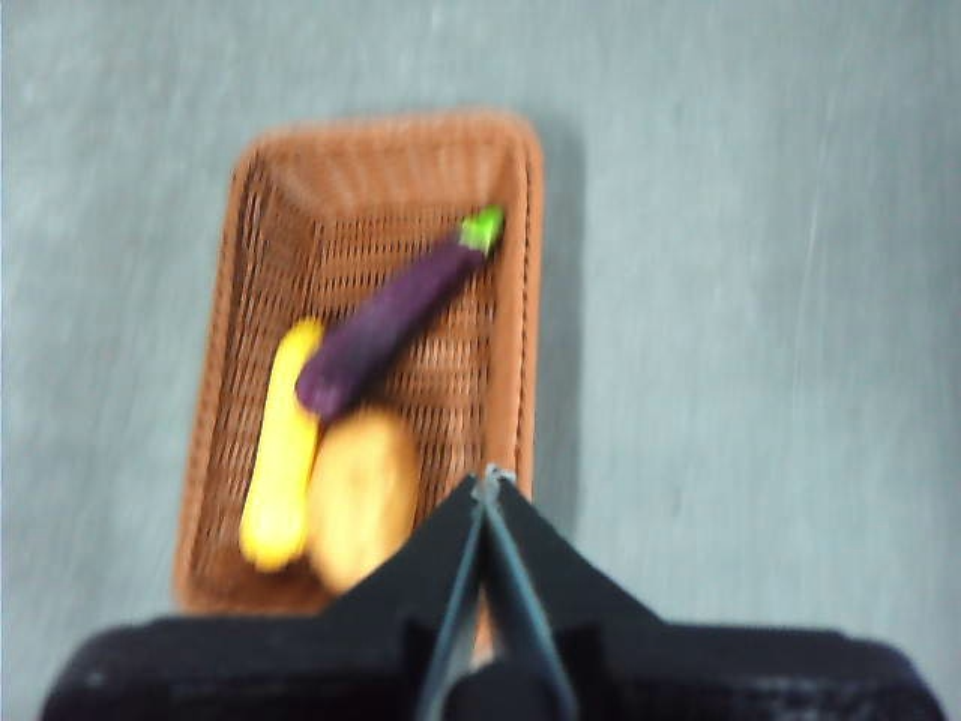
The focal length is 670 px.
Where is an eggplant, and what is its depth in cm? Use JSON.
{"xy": [394, 313], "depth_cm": 38.4}
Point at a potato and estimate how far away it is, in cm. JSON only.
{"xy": [361, 497], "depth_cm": 35.4}
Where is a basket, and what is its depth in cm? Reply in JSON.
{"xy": [509, 301], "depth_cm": 39.0}
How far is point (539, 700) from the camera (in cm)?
7.5
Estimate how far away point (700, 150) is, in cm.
44.1
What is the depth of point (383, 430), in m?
0.362
